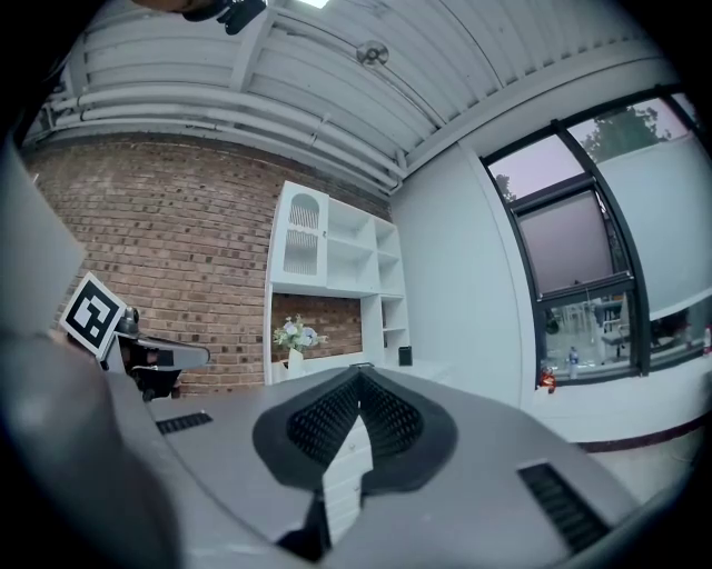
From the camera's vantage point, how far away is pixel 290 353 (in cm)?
66.3

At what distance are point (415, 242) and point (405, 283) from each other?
42.6cm

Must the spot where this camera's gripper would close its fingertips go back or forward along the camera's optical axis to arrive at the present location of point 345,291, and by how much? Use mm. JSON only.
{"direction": "forward", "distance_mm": 933}

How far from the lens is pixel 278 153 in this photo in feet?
4.032

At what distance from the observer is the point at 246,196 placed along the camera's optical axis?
101.3 centimetres

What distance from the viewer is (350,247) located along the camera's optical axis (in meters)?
1.133

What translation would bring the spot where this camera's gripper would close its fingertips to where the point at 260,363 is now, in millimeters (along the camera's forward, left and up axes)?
(767, 584, -429)

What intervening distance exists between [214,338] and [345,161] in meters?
1.719

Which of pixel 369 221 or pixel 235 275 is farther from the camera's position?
pixel 369 221

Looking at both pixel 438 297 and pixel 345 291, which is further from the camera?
pixel 438 297

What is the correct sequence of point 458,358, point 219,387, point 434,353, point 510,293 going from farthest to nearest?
point 434,353, point 458,358, point 510,293, point 219,387

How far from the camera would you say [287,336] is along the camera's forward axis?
0.629 metres

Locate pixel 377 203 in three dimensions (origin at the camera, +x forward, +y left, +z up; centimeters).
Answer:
(187.9, -22.2, 95.5)

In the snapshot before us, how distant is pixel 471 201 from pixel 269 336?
67.29 inches

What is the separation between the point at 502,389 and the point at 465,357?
14.03 inches

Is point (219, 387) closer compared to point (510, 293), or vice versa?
point (219, 387)

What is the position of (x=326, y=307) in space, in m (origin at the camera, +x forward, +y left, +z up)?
(1.223, 0.240, -0.172)

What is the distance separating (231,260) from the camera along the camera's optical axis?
0.902m

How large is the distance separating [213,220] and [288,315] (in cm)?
81.7

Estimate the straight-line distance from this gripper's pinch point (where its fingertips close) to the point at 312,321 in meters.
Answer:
1.100

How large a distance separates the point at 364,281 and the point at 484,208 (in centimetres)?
113.3

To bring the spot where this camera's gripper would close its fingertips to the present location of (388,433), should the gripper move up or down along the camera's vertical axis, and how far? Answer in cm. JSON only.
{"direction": "down", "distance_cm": 2.7}

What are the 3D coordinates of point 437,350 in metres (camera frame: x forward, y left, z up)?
(1.275, -0.656, -0.556)

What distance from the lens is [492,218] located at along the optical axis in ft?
3.397

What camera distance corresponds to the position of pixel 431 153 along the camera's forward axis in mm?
1442

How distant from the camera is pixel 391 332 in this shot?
134.6 cm

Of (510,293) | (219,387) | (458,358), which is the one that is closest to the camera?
(219,387)
